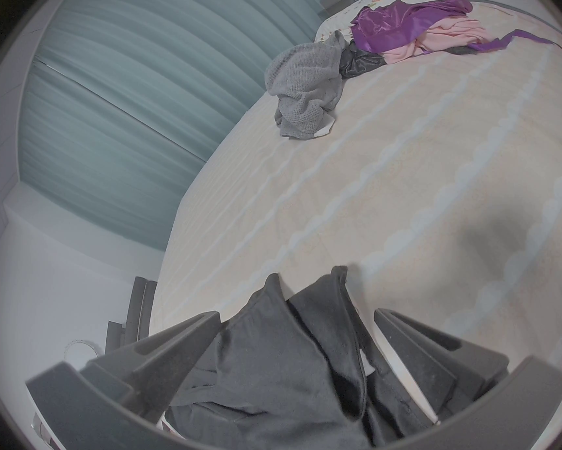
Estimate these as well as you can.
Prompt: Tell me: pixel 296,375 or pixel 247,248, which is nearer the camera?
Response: pixel 296,375

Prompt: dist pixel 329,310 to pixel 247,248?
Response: 0.169 m

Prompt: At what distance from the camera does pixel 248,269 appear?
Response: 0.245 m

